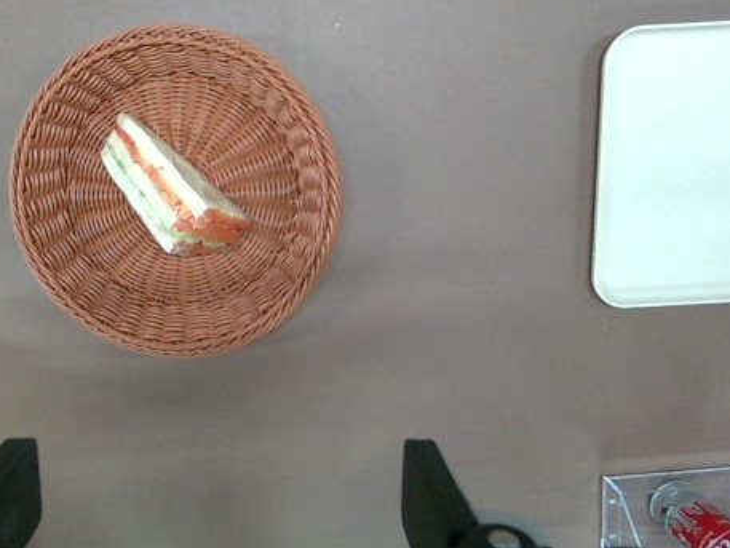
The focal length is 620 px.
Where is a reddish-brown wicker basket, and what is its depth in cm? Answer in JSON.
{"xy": [79, 293], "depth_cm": 57.8}
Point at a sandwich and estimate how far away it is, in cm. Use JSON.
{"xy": [170, 187], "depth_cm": 49.2}
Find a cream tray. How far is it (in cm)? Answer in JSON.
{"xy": [692, 165], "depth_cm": 58.5}
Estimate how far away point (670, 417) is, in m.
0.639
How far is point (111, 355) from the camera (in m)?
0.632
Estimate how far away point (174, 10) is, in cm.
56.5
